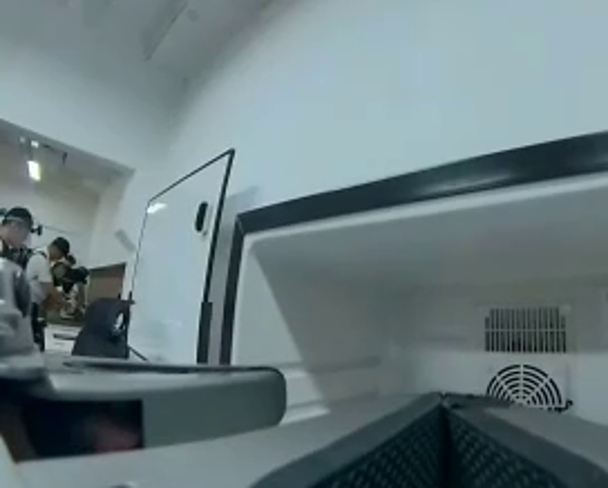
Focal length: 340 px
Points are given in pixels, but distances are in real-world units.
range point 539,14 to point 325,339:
86.6 centimetres
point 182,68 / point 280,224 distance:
339.8 centimetres
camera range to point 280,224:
27.8 centimetres
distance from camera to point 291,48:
155.3 centimetres
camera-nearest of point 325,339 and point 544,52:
Point 325,339
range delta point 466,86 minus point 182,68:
-235.0 centimetres
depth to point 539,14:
57.3 centimetres
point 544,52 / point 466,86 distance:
20.9 centimetres
